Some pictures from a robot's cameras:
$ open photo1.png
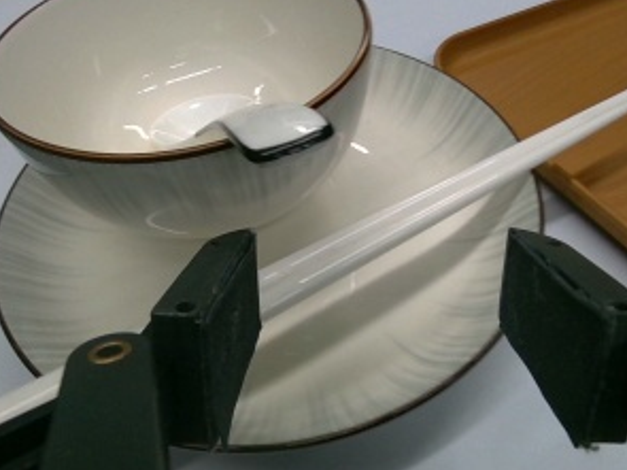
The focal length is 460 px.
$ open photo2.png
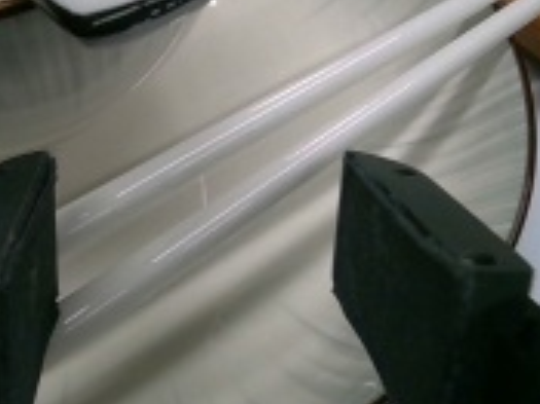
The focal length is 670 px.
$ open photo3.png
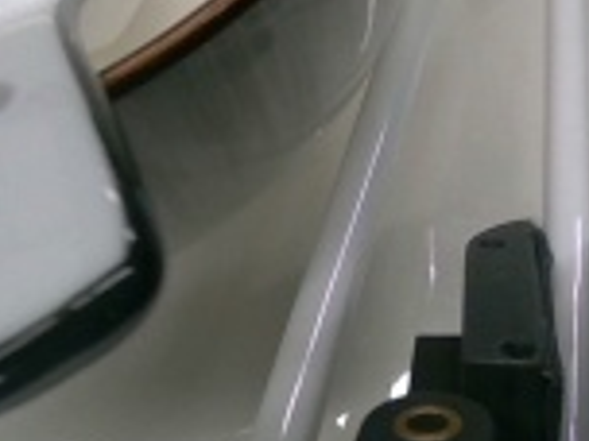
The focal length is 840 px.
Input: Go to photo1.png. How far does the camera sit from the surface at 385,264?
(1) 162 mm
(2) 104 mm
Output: 1
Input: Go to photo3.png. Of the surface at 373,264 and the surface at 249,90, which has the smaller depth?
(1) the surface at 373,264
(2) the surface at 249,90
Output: 2
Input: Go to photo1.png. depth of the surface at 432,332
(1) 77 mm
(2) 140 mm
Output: 2
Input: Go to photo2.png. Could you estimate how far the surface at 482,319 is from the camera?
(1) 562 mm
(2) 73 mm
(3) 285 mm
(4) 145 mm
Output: 2
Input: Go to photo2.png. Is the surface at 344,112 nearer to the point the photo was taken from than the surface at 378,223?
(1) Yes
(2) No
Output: 2
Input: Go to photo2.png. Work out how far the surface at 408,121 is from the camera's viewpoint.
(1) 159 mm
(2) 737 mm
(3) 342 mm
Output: 1
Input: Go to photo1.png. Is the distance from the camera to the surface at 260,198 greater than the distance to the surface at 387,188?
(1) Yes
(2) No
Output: 2
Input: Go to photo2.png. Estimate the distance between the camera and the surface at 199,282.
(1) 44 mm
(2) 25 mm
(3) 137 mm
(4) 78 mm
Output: 3
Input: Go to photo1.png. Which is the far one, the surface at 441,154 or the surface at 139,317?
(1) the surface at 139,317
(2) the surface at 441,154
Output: 2
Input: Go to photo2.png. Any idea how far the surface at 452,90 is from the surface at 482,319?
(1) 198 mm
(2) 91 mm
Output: 2
